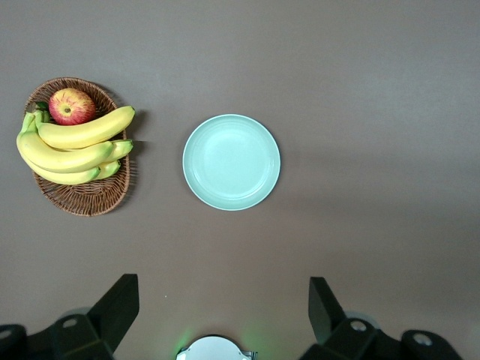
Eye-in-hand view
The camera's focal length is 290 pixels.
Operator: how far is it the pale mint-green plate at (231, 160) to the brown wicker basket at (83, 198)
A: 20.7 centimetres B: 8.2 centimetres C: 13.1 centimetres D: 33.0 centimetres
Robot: D
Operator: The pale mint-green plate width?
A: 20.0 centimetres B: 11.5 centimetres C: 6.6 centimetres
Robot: A
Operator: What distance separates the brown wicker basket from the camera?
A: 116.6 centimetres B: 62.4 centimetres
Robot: B
